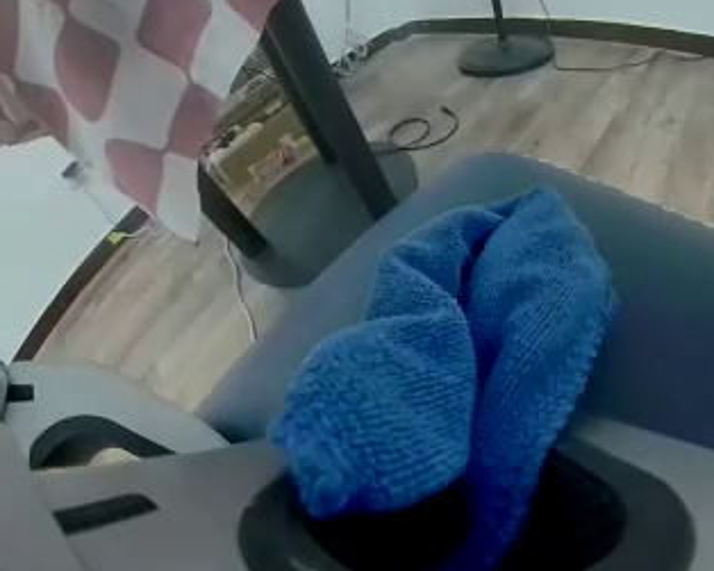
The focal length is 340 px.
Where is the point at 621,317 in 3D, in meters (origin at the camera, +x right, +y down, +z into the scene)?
(0.106, 0.017, 0.114)

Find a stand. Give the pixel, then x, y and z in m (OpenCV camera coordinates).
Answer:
(317, 114), at (-0.093, -0.329, 0.648)

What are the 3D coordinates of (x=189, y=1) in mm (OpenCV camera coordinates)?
(-165, -232, 246)

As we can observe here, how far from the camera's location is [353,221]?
2.946 feet

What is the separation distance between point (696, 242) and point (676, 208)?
0.63m

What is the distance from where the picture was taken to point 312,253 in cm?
90.1

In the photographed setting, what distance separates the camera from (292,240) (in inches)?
38.33

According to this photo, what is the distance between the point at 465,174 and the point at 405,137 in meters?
0.94

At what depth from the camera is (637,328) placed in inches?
4.25

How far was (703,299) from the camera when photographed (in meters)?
0.10

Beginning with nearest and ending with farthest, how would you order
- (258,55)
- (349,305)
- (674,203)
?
(349,305)
(674,203)
(258,55)

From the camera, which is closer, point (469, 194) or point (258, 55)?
point (469, 194)

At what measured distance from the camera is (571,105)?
0.80 m

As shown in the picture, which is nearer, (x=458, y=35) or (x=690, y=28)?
(x=690, y=28)

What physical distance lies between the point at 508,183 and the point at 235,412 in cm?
19.2

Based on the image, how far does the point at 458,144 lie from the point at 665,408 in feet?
3.15

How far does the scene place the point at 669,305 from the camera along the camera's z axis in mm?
104

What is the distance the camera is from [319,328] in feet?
0.58
